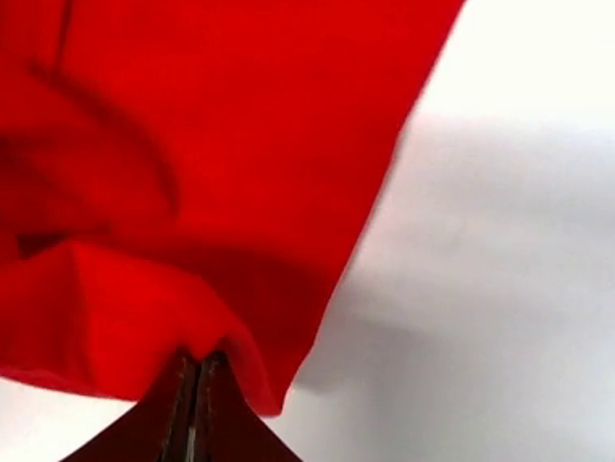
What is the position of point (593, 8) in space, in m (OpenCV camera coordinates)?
(0.077, -0.060, 0.188)

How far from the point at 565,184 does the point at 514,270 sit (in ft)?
0.098

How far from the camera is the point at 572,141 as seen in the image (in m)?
0.197

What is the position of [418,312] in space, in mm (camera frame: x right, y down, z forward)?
(37, 28, 220)

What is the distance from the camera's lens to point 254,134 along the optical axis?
0.703 ft

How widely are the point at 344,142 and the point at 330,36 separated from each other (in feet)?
0.107

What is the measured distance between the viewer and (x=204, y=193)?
0.728 ft

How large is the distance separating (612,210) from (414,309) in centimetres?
6.6

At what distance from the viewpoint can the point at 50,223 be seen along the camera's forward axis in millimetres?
217

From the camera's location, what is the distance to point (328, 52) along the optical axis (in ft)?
0.666

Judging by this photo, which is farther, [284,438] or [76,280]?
[284,438]

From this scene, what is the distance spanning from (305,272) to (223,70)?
73 mm

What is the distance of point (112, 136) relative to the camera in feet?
0.711

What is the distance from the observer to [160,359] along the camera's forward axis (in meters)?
0.144

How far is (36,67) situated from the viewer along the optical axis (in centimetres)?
21.4

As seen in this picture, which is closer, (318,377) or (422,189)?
(422,189)

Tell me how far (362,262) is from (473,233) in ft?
0.121

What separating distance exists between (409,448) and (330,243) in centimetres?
8.3

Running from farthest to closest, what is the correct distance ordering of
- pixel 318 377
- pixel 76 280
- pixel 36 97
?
1. pixel 318 377
2. pixel 36 97
3. pixel 76 280

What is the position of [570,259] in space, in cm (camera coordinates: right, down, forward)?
(8.0, 0.9, 20.5)

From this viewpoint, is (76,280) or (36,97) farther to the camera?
(36,97)

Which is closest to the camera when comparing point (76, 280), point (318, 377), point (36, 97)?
point (76, 280)

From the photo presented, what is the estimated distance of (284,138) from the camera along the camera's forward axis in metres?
0.212
